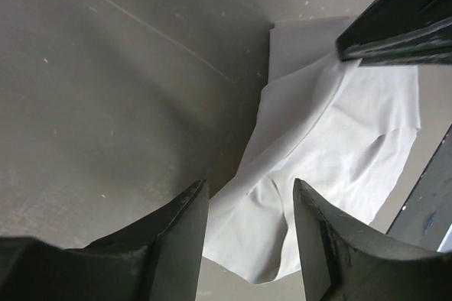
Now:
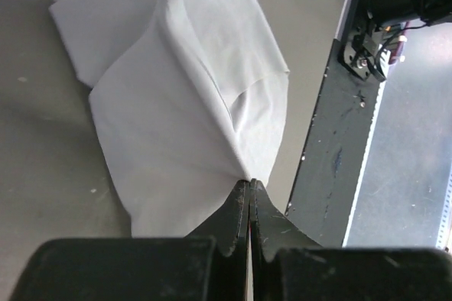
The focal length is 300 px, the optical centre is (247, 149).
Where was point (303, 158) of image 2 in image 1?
[403, 208]
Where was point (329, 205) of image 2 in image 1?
hidden
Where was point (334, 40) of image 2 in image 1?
out of view
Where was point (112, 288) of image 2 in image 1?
on the gripper
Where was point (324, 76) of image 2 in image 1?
[442, 141]
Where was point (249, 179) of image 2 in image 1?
moved
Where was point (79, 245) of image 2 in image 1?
on the gripper
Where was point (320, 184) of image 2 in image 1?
[409, 237]
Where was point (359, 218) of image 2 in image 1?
hidden
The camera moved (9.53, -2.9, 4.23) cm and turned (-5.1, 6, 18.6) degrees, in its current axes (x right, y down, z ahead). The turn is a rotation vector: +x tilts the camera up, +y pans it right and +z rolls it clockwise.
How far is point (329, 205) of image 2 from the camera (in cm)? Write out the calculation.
In image 1: hidden, so can't triangulate
Depth by eye ≈ 36.3 cm
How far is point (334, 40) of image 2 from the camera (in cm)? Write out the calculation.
In image 1: out of view, so can't triangulate
Depth by eye ≈ 35.6 cm
